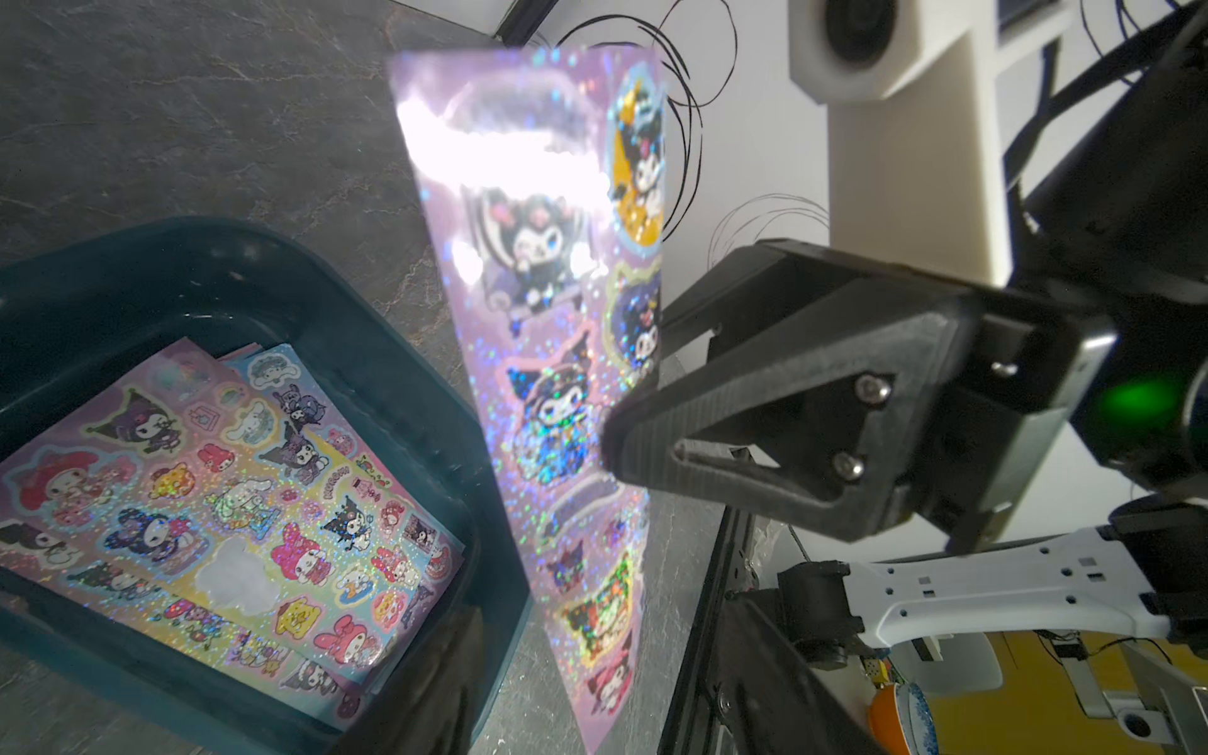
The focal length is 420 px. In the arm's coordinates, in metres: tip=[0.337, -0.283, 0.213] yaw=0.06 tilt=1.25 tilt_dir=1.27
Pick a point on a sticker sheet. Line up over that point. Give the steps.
Sticker sheet: at (530, 129)
Going straight down, the gripper lands at: (295, 668)
Gap right in the picture ≈ -0.063 m (measured parallel to the ground, though from here the point appears right of the landing spot)
Gap up in the picture ≈ 0.048 m
Picture right, in the arm's axes = (cos(yaw), sin(yaw)) = (cos(0.06), sin(0.06)) = (0.998, 0.060)
Picture up, in the arm's axes = (-sin(yaw), cos(yaw)) = (-0.060, 0.998)
Move = gap right × picture right + gap up × picture up = -0.063 × (0.998, 0.060) + 0.048 × (-0.060, 0.998) = (-0.066, 0.044) m
Goal = tip + move = (0.337, -0.283) + (-0.066, 0.044) = (0.271, -0.239) m
Distance to move = √((-0.066)² + 0.044²) = 0.079 m
Lined up to begin with (within 0.02 m)? 0.079 ≥ 0.02, so no
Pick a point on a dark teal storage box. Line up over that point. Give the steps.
Dark teal storage box: at (98, 302)
Going straight down, the gripper lands at: (295, 668)
Gap right in the picture ≈ -0.129 m
Gap up in the picture ≈ 0.116 m
Picture right, in the arm's axes = (cos(yaw), sin(yaw)) = (cos(0.06), sin(0.06)) = (0.998, 0.060)
Picture up, in the arm's axes = (-sin(yaw), cos(yaw)) = (-0.060, 0.998)
Move = gap right × picture right + gap up × picture up = -0.129 × (0.998, 0.060) + 0.116 × (-0.060, 0.998) = (-0.136, 0.108) m
Goal = tip + move = (0.337, -0.283) + (-0.136, 0.108) = (0.201, -0.175) m
Distance to move = √((-0.136)² + 0.108²) = 0.174 m
Lined up to begin with (within 0.02 m)? 0.174 ≥ 0.02, so no
